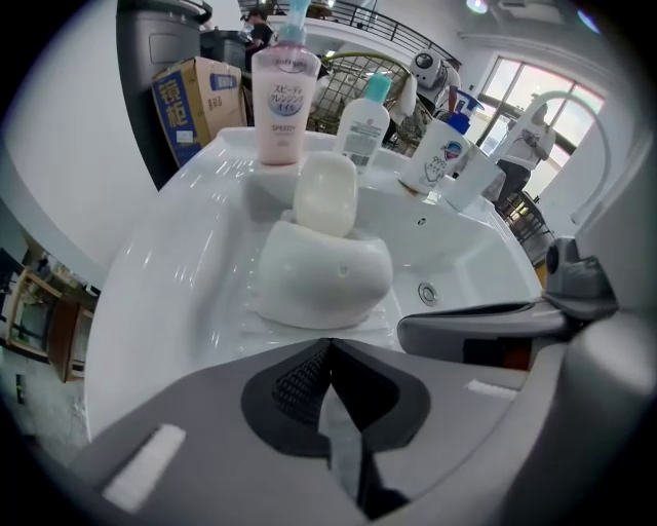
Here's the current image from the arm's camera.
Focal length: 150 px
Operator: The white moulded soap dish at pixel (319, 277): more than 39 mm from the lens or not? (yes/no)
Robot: Yes.
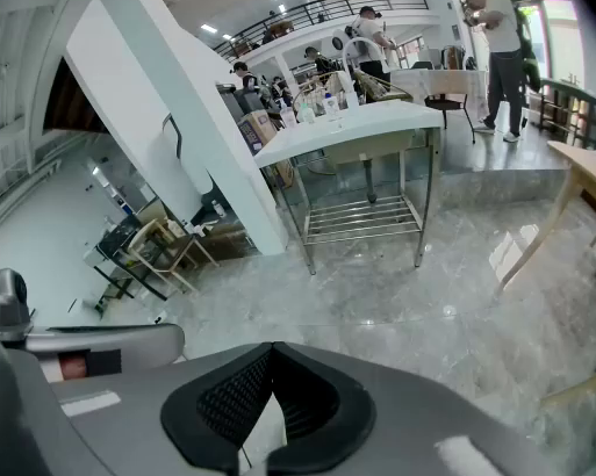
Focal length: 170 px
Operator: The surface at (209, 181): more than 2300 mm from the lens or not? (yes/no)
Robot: No.
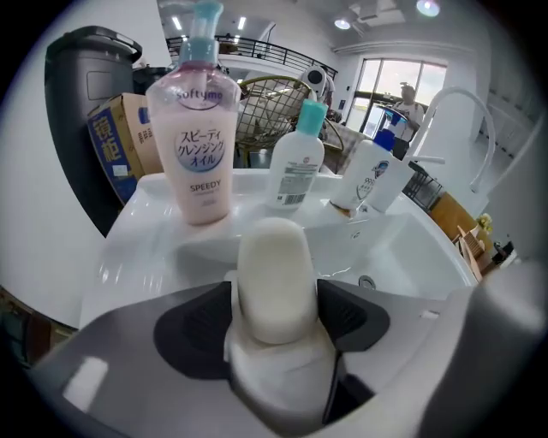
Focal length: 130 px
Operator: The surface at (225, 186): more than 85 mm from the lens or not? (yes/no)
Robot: Yes.
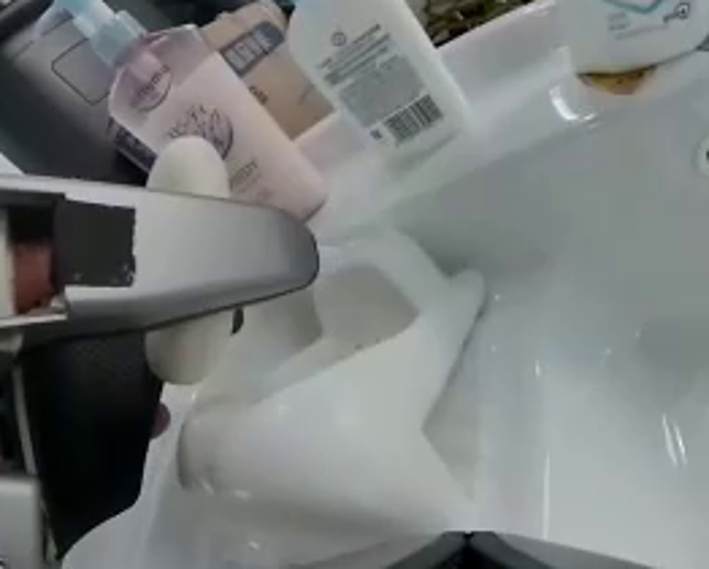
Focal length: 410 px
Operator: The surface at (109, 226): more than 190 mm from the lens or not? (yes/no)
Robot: No.
